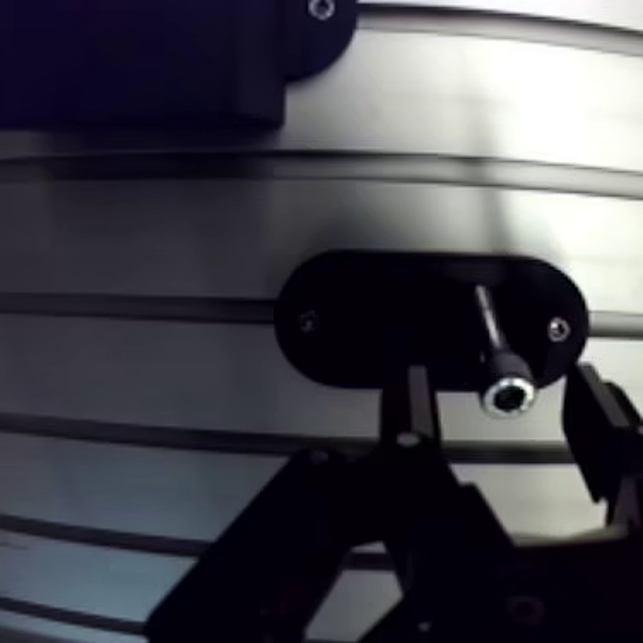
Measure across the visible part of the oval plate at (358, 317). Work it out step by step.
Real span ≈ 10.3 cm
Edge pixels: (275, 317), (586, 325)
Apparent span = √((586 - 275)² + (325 - 317)²) = 311 px
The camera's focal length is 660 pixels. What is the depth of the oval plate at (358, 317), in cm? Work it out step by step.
Depth = focal length × real span / apparent span = 660 × 10.3 / 311 = 21.9 cm
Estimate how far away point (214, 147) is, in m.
0.208
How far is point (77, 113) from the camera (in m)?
0.136
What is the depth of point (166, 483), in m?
0.239
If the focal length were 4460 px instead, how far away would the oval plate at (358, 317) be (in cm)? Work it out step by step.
Depth = focal length × real span / apparent span = 4460 × 10.3 / 311 = 147.7 cm
